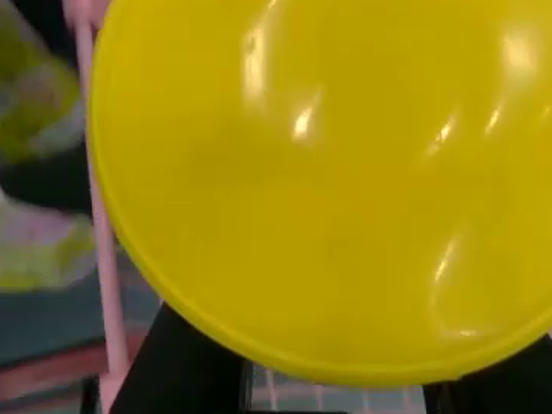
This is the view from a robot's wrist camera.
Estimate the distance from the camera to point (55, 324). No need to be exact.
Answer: 412 mm
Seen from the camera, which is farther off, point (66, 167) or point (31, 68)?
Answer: point (66, 167)
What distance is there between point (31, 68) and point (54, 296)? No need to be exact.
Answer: 187 mm
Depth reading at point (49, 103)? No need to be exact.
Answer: 362 mm
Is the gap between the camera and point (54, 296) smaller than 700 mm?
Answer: yes
